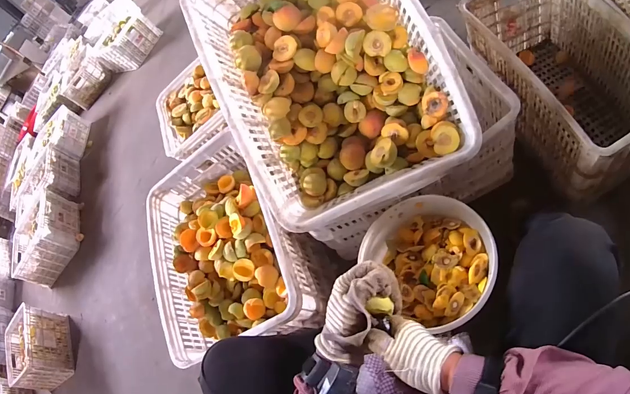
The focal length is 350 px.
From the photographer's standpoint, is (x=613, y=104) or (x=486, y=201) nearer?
(x=613, y=104)

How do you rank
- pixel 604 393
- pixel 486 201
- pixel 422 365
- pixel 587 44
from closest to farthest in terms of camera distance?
pixel 604 393 → pixel 422 365 → pixel 587 44 → pixel 486 201

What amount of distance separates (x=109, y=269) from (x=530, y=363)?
5.147 ft

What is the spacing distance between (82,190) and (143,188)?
0.808m

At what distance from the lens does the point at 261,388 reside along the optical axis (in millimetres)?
429

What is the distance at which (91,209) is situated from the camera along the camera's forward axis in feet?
5.311

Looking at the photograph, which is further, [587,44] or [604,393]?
[587,44]

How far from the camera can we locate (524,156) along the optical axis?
0.817m

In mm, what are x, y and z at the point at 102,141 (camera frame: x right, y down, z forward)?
(-1369, -371, 1898)

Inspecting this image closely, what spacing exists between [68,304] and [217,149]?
142.9cm

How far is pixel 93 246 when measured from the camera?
150.3 cm

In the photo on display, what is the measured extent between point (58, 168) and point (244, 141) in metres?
1.942

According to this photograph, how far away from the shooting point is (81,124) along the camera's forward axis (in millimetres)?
2106

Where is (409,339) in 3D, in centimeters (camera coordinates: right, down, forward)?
(10.2, 15.6, 34.7)

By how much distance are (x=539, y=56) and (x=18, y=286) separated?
3595 mm

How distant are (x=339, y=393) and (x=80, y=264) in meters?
1.769

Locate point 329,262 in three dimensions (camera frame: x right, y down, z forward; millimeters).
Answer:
(38, 170, 886)

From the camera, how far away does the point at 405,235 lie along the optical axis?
2.227 ft

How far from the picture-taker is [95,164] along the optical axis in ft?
5.949

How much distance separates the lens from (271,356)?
0.474 metres

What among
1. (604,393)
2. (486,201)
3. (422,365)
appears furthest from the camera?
(486,201)

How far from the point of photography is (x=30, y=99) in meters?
3.788

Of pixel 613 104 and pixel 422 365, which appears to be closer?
pixel 422 365
